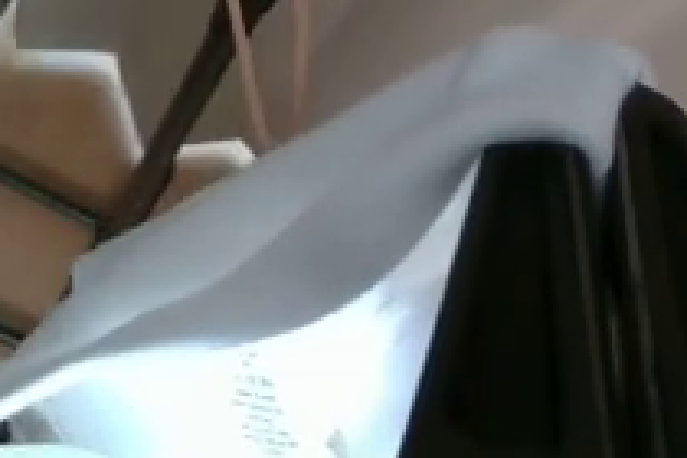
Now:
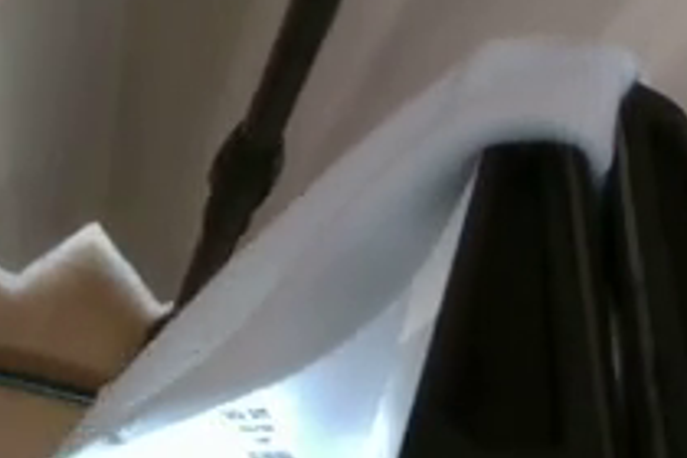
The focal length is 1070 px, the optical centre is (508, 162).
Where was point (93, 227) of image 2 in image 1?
[108, 51]
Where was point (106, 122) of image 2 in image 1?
out of view
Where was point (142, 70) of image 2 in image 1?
out of view
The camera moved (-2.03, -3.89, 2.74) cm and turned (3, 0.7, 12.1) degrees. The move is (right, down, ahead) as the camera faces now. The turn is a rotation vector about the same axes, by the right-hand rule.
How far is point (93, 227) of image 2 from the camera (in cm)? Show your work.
Same point in image 1: (108, 51)
Lens distortion: small
Without the rotation = (108, 51) rotated by (-3, -0.7, -12.1) degrees = (85, 194)
Parallax in y = 194 - 227 = -33 px
Pixels from centre = 194 - 162 = 32 px
Depth = (focal length * move down - pixels from centre * move ahead) / parallax = (1070 * (-3.89) - 32 * 2.74) / (-33) = (-4162.3 - 87.68) / (-33) = -4249.98 / (-33) = 128.8 cm
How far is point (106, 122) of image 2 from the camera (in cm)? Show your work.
Same point in image 1: out of view, so can't triangulate
Depth by eye ≈ 106.4 cm
